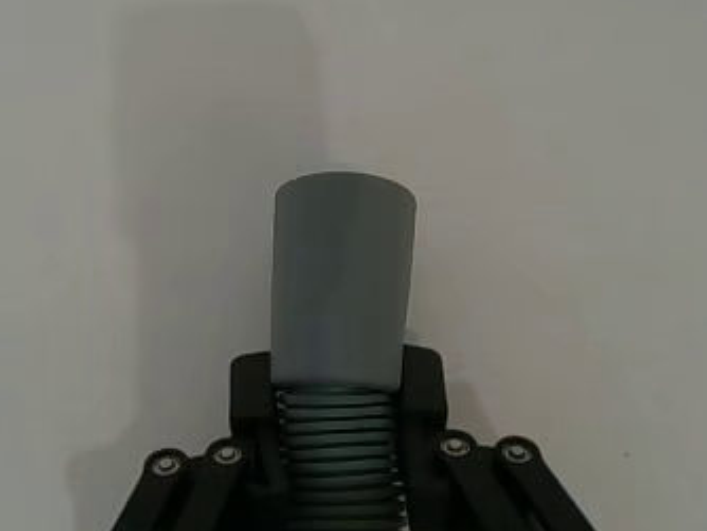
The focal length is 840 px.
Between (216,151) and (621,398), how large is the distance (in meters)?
0.107

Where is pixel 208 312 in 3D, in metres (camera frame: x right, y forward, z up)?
(-0.033, 0.185, -0.010)

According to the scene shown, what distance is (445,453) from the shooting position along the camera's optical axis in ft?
0.510

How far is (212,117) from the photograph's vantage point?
0.638ft

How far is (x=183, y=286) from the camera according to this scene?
0.608ft

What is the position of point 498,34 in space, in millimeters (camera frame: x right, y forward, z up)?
(35, 205, 56)

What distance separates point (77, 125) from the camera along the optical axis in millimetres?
192

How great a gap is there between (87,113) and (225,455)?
9.0cm

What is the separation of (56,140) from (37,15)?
3.3cm

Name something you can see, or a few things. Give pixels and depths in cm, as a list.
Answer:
- grey cuff [343, 271]: 16.8 cm

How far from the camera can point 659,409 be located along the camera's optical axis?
0.189m

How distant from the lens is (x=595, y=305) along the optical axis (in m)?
0.193

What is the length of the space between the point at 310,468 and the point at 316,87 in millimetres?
90

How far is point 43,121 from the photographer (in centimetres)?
19.1

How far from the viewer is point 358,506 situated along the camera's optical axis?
15.8cm
